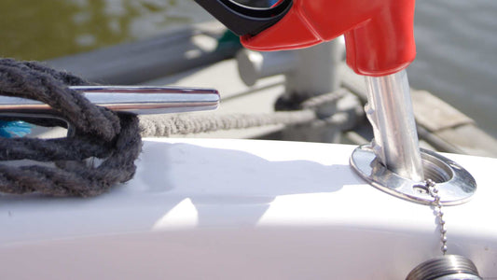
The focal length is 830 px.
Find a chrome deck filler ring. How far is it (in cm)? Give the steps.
Pixel: (414, 189)
Edge pixels: (351, 164), (476, 189)
Size in the image = sqrt((476 - 351)^2 + (189 - 164)^2) = 127 px
True size: about 8.3 cm
Distance from the camera = focal length * true size / size in the image = 830 * 8.3 / 127 = 54.2 cm
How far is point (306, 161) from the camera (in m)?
0.56
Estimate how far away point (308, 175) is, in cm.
53.8
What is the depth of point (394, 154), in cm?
53.3
